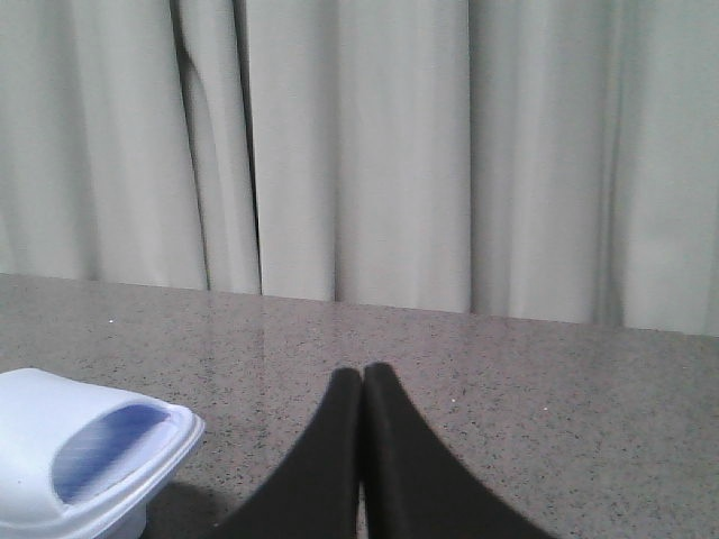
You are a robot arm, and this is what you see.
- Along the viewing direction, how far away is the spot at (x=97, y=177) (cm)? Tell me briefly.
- Looking through the camera, the spot at (x=97, y=177) is about 74.3 cm away.
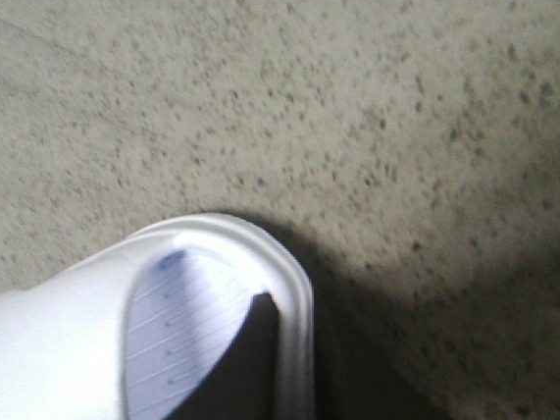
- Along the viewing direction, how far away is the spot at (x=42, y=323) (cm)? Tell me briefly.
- Looking through the camera, the spot at (x=42, y=323) is about 17.5 cm away.
